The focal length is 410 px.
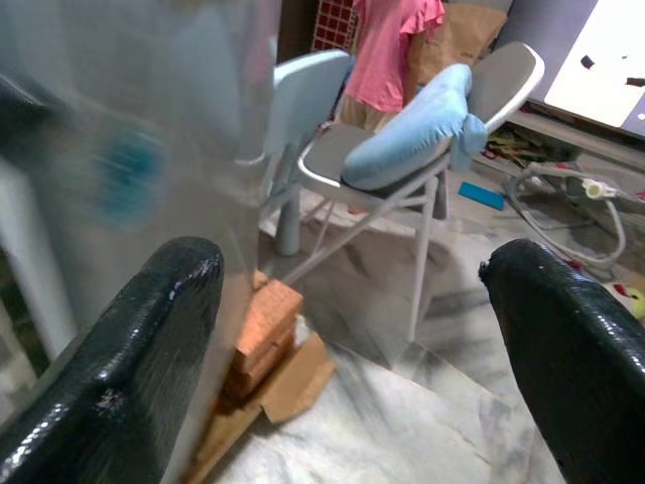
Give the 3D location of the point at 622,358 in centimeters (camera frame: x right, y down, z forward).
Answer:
(4.5, 1.8, 6.0)

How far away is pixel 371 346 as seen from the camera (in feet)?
3.50

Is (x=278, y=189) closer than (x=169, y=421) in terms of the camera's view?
No

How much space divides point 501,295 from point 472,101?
0.90 metres

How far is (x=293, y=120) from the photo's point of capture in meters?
0.88

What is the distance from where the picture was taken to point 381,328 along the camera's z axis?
1.12 meters

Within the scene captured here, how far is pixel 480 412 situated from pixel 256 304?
0.60 meters

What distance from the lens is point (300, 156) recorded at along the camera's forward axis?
96.2 cm

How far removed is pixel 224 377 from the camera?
819 millimetres

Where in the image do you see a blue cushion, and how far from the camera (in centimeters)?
[412,135], 77.0 centimeters

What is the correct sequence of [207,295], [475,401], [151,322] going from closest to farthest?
1. [151,322]
2. [207,295]
3. [475,401]

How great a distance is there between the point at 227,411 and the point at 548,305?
34.71 inches

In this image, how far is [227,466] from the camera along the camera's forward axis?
0.78m

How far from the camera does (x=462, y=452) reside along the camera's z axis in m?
0.89

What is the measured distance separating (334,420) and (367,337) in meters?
0.26

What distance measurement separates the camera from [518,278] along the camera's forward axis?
8.8 centimetres

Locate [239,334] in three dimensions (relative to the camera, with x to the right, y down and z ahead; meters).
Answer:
(-0.162, 0.190, 0.793)

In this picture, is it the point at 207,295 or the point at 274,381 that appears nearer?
the point at 207,295
